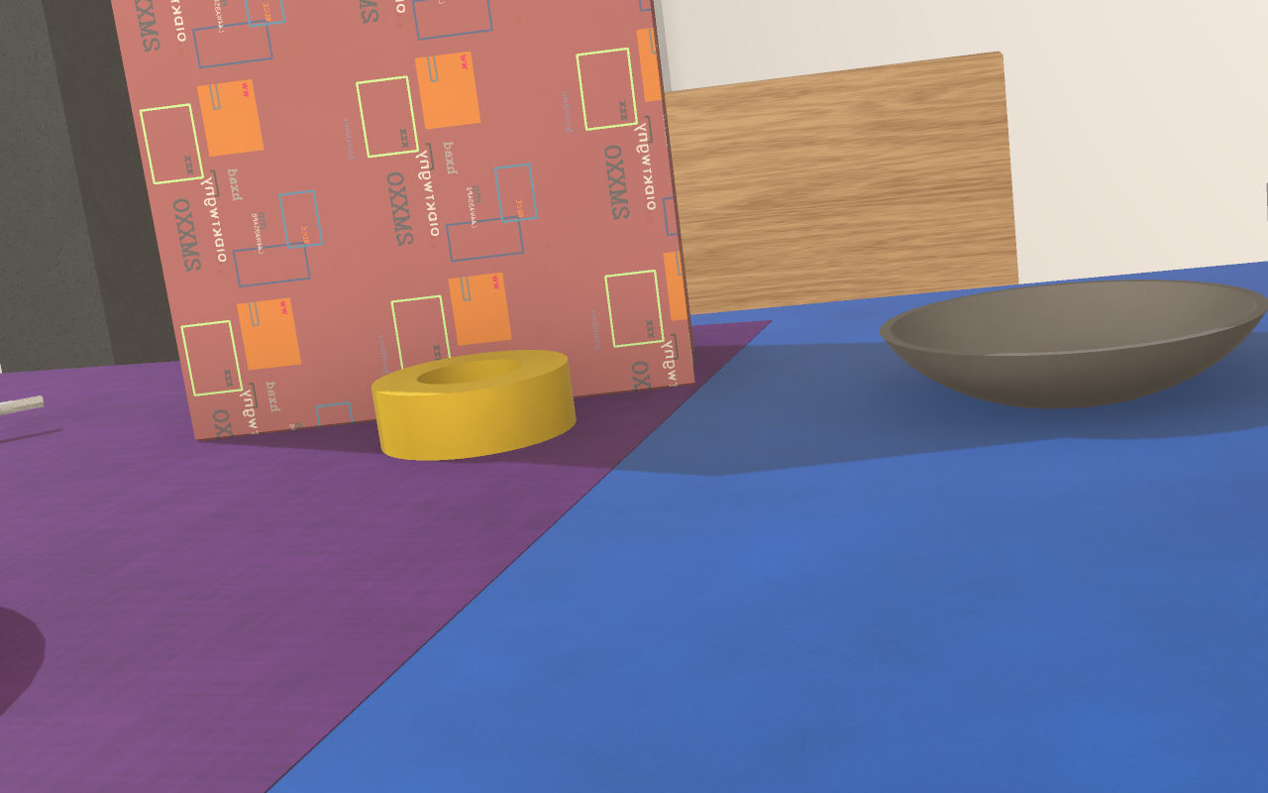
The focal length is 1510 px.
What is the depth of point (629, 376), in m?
0.483
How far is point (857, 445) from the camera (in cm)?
38.8
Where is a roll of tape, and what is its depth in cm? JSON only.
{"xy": [474, 406], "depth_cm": 42.3}
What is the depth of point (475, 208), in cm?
47.3
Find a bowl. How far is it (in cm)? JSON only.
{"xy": [1075, 329], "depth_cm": 45.3}
